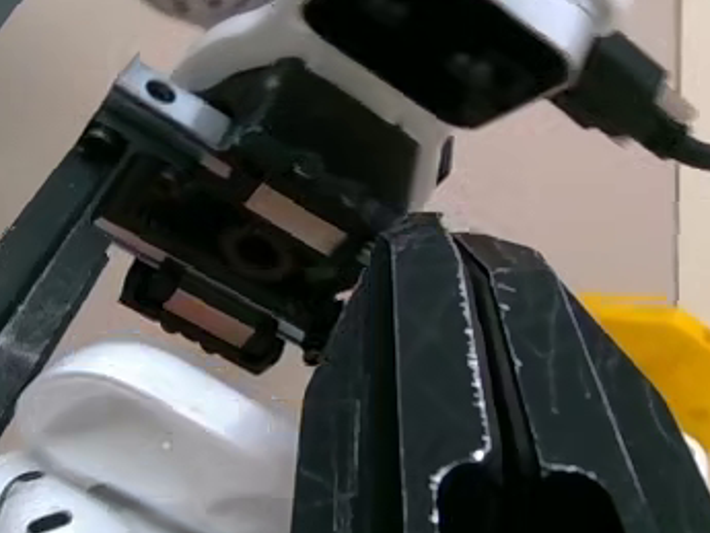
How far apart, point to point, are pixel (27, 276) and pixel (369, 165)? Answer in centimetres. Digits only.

6.3

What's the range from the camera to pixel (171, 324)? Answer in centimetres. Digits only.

16.9

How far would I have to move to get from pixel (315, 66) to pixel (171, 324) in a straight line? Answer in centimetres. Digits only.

6.0

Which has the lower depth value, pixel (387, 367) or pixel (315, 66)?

pixel (387, 367)

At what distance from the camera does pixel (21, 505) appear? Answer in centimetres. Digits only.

10.5

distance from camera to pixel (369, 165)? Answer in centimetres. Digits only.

15.4

